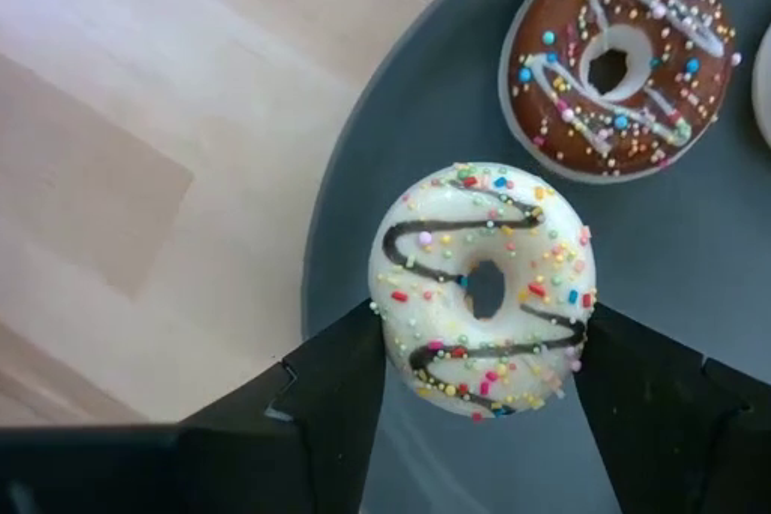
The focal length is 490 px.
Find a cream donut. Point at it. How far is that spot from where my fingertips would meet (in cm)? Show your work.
Where the fingertips would meet: at (487, 324), depth ~ 10.9 cm
Cream donut: at (481, 212), depth ~ 9.4 cm
Ahead = object depth - fingertip depth = 9.4 - 10.9 = -1.5 cm
Right of the fingertips ~ -0.3 cm
Down from the fingertips ~ -2.4 cm
Distance = sqrt(ahead**2 + right**2 + down**2) = sqrt((-1.5)**2 + (-0.3)**2 + (-2.4)**2) = 2.8 cm
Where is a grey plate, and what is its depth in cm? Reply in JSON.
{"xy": [762, 265], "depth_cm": 11.8}
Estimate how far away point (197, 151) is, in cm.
13.2
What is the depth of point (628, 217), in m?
0.12
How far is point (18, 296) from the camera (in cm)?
14.5
